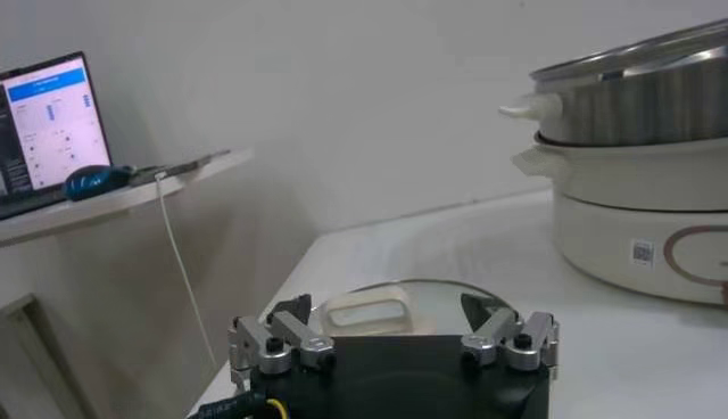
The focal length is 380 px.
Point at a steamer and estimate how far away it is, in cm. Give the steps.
Pixel: (637, 204)
Edges: (614, 49), (614, 285)
Size in pixels = 285 - 49 = 236 px
Actual size: about 21.3 cm
Depth = focal length * actual size / size in pixels = 380 * 21.3 / 236 = 34.3 cm
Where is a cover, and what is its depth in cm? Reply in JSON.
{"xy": [387, 298], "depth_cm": 34.2}
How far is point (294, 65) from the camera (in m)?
0.697
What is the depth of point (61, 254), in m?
0.941
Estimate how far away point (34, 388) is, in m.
1.033
